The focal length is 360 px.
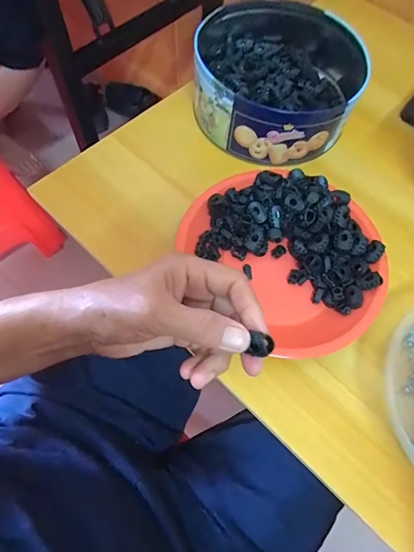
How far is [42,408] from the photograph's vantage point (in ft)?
1.276

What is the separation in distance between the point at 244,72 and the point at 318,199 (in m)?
0.196

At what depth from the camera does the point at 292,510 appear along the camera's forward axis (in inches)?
14.24

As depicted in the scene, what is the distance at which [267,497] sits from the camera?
36.6cm

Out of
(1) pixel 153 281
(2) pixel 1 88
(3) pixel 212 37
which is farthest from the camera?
(2) pixel 1 88

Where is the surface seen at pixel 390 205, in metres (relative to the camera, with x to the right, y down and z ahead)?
(0.208, -0.079, 0.411)

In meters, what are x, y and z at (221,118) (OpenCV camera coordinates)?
(0.016, -0.173, 0.398)

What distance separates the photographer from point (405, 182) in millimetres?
422

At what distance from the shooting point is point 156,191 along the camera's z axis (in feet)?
1.449

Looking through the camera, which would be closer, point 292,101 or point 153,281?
point 153,281

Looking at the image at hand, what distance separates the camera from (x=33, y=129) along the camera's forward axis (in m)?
0.815

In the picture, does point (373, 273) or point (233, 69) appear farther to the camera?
point (233, 69)

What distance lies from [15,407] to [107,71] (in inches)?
40.55

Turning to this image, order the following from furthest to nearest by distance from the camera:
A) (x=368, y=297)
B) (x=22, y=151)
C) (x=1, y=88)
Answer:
(x=22, y=151)
(x=1, y=88)
(x=368, y=297)

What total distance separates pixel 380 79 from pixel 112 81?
89.4cm

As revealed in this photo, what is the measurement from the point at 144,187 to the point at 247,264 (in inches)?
6.53

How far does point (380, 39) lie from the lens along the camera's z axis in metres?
0.501

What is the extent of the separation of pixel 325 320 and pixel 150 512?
0.833 ft

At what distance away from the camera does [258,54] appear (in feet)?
1.499

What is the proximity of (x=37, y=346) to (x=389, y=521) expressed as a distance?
0.304 m

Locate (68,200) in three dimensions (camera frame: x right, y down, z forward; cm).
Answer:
(-15.9, -8.7, 41.5)

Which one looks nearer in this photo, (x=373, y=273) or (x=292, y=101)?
(x=373, y=273)

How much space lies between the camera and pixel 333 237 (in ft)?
1.133
